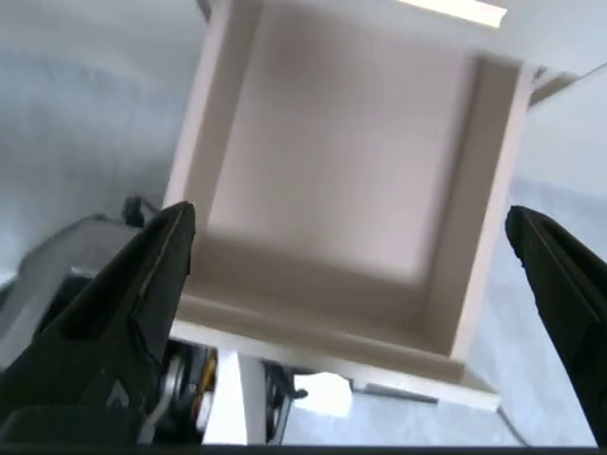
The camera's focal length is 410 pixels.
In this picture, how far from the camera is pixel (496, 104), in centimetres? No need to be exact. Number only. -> 45
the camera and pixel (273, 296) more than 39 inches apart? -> no
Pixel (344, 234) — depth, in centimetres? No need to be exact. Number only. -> 55
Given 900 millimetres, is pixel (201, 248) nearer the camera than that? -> yes
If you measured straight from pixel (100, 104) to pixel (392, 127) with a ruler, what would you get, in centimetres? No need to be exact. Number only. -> 69
